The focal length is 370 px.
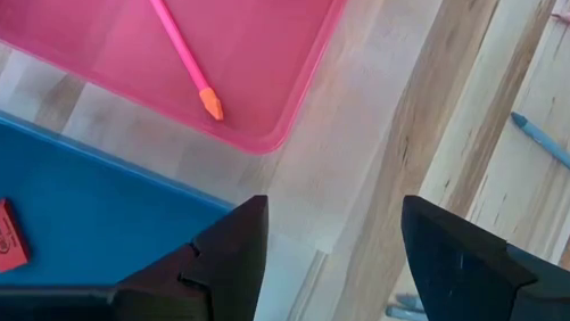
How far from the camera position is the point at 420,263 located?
92 millimetres

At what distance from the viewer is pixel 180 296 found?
1.90 inches

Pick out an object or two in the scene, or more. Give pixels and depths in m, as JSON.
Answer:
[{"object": "red eraser", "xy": [1, 235], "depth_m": 0.275}]

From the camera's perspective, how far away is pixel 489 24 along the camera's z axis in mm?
286

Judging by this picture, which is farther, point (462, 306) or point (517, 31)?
point (517, 31)

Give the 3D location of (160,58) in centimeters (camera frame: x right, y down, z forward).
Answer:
(-9.3, -7.7, 28.3)

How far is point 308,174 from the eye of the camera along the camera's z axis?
0.285 metres

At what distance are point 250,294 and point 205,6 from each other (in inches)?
9.94

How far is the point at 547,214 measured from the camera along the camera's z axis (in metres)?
0.287

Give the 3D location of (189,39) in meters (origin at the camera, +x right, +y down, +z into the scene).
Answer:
(-0.072, -0.093, 0.283)

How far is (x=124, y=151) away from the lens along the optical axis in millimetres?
284

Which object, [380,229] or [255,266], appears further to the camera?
[380,229]

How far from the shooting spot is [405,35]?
0.285m

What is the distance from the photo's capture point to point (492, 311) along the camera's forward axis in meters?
0.064

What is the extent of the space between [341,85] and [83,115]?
7.73 inches

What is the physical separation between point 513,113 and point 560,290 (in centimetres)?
27.7

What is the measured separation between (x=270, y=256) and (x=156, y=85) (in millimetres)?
156
